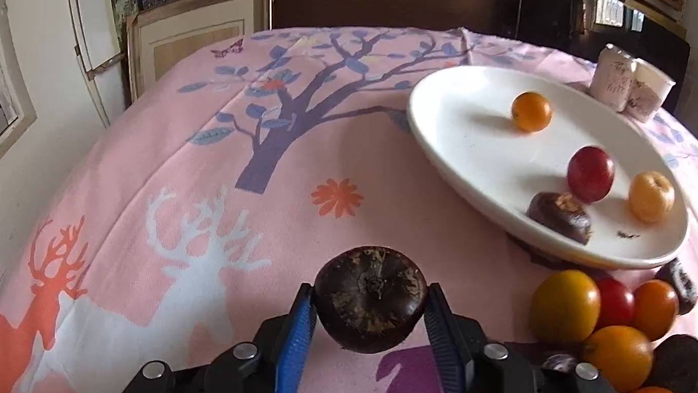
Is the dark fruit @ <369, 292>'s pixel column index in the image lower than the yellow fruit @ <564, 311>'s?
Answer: yes
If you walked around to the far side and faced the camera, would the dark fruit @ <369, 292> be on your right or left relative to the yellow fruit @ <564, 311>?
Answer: right
